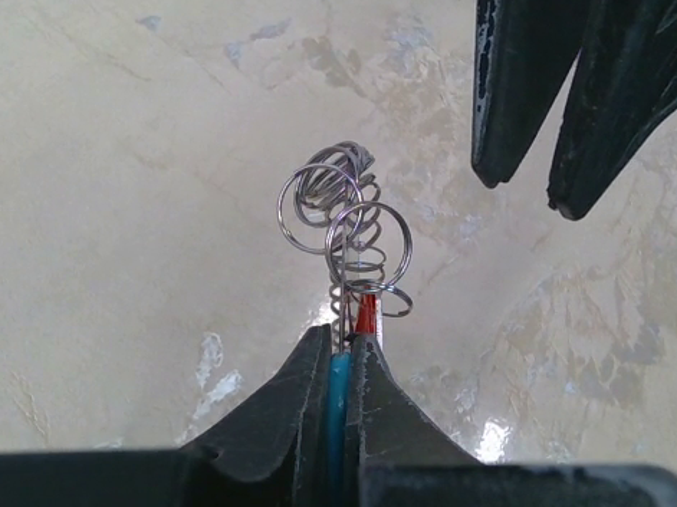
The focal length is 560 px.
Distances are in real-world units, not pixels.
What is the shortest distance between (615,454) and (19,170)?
0.417m

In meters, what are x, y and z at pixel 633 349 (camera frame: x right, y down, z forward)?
(0.201, 0.066, 0.369)

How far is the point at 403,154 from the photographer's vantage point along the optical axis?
1.381 feet

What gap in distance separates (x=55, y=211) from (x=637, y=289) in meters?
0.399

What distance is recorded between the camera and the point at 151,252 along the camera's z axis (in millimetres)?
356

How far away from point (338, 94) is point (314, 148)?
0.060 meters

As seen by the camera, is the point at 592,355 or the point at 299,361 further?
the point at 592,355

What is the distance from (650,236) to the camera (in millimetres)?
418

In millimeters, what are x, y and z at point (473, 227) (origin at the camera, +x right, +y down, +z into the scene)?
(97, -19, 398)

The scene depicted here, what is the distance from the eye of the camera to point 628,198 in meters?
0.433

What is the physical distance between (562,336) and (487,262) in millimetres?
70

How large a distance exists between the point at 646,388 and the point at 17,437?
0.373 meters

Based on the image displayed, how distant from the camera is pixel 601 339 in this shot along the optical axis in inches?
14.52

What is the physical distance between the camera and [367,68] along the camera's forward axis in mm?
459

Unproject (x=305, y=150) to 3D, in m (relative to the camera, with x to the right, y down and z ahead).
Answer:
(-0.024, -0.075, 0.410)

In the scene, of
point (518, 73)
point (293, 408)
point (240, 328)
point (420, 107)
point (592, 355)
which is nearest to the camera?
point (293, 408)

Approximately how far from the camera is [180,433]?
308 mm

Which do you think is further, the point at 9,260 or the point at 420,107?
the point at 420,107

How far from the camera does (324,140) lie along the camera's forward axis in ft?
1.366

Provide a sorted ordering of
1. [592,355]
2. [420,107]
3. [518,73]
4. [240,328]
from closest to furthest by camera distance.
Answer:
[518,73] → [240,328] → [592,355] → [420,107]

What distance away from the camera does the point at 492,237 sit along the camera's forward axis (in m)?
0.396

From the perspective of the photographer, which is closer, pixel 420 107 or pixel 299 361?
pixel 299 361

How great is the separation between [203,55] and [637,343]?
1.261 ft
